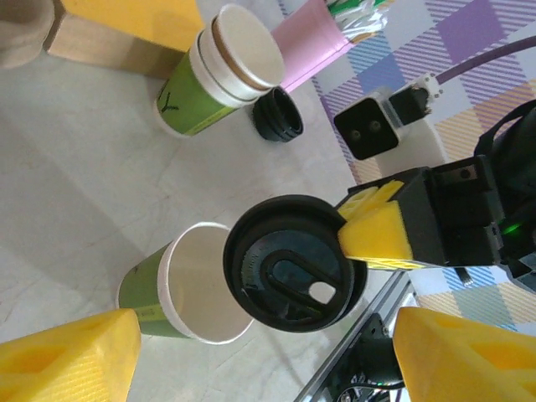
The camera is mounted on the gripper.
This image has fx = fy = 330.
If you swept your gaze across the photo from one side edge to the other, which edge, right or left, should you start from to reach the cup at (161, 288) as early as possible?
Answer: Left
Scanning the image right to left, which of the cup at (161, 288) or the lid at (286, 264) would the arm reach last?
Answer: The cup
